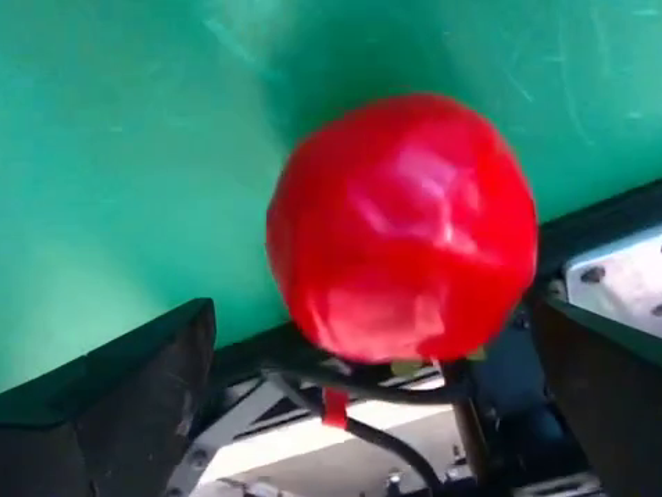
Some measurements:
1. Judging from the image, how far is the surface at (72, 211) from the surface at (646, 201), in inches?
8.4 inches
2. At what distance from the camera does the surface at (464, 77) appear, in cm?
12.9 centimeters
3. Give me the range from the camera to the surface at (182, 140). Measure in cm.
13.6 centimeters
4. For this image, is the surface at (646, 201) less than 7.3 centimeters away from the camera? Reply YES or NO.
NO
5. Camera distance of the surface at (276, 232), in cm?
11.7 centimeters
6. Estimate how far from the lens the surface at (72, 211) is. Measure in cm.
15.3 centimeters
